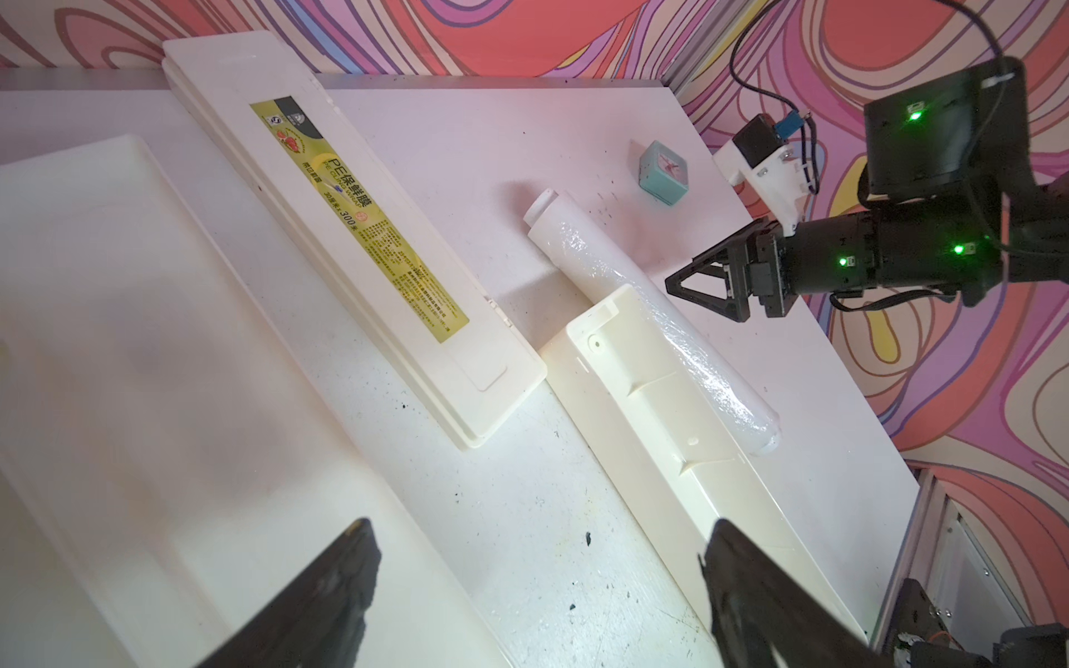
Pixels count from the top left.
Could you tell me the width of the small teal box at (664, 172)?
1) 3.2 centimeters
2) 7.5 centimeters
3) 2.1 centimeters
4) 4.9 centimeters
2

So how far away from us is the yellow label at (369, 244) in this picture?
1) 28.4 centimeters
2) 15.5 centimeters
1

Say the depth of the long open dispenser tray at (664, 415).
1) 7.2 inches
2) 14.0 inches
2

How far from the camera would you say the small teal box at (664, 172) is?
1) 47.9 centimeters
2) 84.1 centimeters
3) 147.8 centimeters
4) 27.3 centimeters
1

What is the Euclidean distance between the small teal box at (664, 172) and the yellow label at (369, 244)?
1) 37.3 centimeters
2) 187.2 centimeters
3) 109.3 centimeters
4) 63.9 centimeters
1

